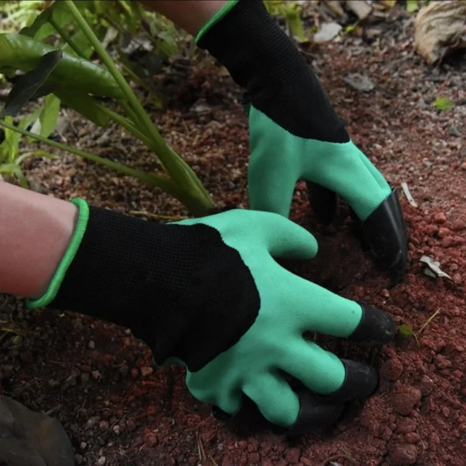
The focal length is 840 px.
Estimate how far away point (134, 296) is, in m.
0.595
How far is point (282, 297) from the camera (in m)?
0.610
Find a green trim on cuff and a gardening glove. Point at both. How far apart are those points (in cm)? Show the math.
Green trim on cuff: pixel (66, 257), depth ≈ 57.4 cm
Gardening glove: pixel (222, 307), depth ≈ 60.1 cm
Difference in the image plane ≈ 11.2 cm
Depth difference = 60.1 − 57.4 = 2.7 cm
Straight-line distance = √(difference in the image plane² + depth difference²) = √(11.2² + 2.7²) = 11.5 cm
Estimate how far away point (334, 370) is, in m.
0.612
